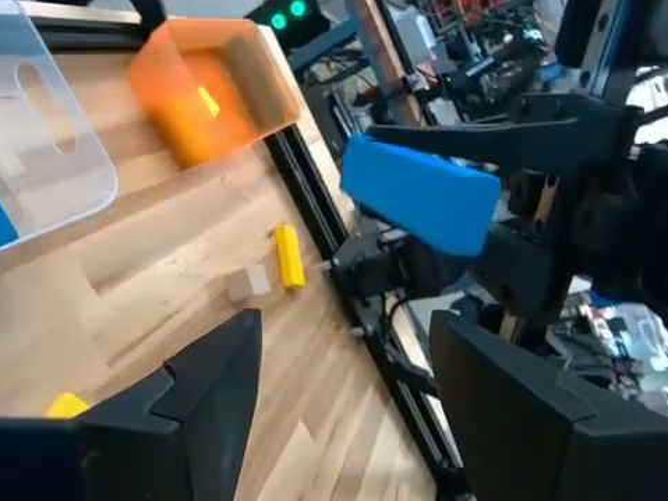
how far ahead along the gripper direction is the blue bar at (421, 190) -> 5.8 centimetres or so.
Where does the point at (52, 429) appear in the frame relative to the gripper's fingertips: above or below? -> The point at (52, 429) appears below the gripper's fingertips in the frame.
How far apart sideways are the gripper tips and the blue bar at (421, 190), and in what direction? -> 2.7 centimetres to the right, more or less.
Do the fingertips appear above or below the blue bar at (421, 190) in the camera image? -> The fingertips appear below the blue bar at (421, 190) in the camera image.
